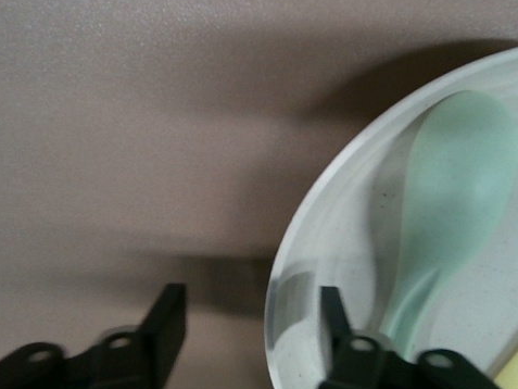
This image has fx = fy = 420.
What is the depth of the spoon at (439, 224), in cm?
14.8
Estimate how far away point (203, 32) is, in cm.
14.3
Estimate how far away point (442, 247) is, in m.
0.16
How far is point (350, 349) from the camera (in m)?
0.11
